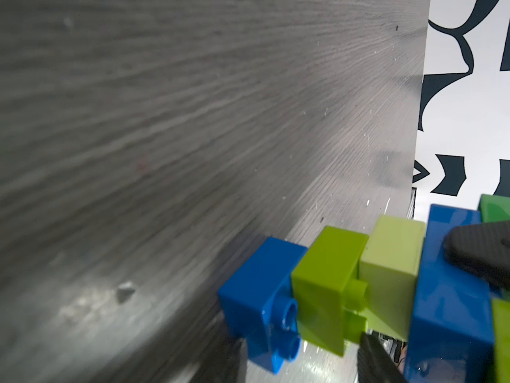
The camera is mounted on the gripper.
In the eye-in-hand camera, the up/down gap between the gripper's aim and the small blue brick at 257,302 is 3.0cm up.
From the current fingertip position, the lime green brick at 389,262 is reached by moving 3.0cm to the right, 3.5cm up and 0.4cm forward.
In the left-right direction, the small blue brick at 257,302 is displaced from the claw by 1.0cm to the left.
